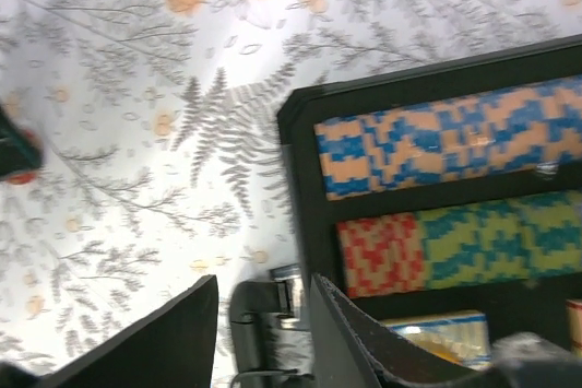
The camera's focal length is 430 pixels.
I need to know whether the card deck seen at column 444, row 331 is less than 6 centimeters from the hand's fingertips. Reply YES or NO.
NO
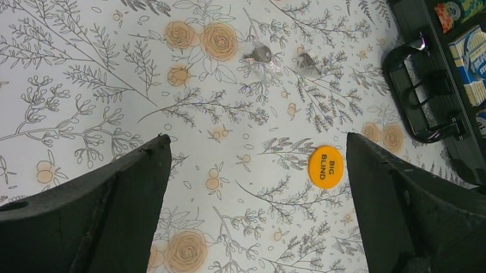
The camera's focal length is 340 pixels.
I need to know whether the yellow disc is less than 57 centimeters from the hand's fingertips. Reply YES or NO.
YES
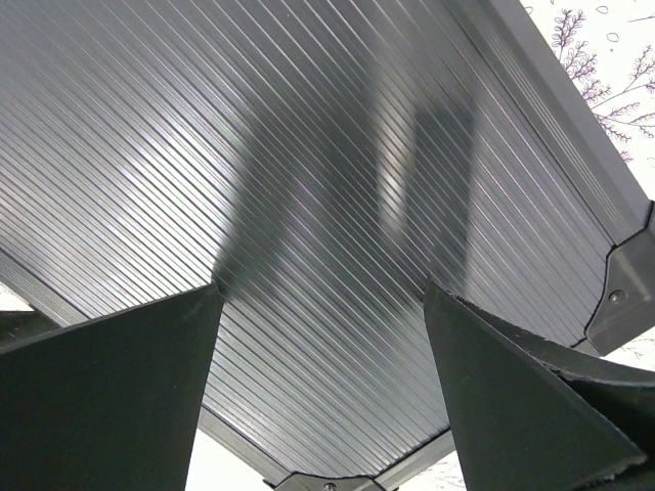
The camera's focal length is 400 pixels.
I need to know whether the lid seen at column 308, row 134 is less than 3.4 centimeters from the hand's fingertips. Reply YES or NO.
NO
